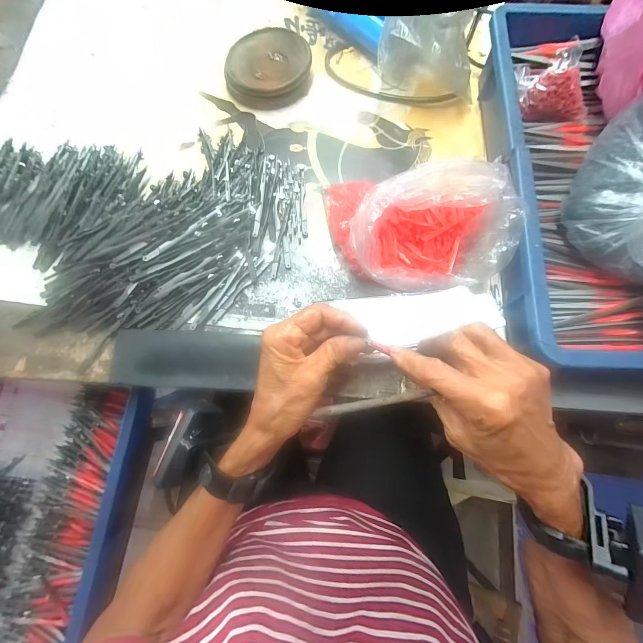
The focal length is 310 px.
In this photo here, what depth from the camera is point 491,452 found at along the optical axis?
18.9 cm

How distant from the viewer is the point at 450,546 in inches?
15.40

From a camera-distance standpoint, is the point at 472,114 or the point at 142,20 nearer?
the point at 472,114

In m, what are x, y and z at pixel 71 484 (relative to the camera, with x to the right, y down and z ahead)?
(-0.342, 0.223, 0.423)

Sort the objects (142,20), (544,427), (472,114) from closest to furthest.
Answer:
1. (544,427)
2. (472,114)
3. (142,20)

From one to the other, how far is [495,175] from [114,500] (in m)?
0.56

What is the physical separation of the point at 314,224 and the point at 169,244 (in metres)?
0.17

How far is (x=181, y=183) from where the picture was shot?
1.278ft

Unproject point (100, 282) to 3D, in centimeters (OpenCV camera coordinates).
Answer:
(-24.3, -4.2, 33.9)

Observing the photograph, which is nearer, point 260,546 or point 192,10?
point 260,546

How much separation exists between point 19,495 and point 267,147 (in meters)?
0.61

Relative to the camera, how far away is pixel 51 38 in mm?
465

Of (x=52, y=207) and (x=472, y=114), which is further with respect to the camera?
(x=472, y=114)

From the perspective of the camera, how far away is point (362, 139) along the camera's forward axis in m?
0.41

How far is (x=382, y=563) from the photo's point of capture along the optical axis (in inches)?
11.02

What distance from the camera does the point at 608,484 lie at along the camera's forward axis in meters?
0.81

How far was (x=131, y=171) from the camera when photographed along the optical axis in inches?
15.56

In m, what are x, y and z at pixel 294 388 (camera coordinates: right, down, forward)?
(-0.019, 0.047, 0.215)

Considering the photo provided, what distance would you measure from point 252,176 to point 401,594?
17.35 inches

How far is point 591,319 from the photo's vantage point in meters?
0.28

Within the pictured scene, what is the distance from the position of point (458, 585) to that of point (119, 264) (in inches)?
21.14

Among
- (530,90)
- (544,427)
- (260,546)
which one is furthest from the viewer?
(530,90)

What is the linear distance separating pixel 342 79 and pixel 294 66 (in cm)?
7.1
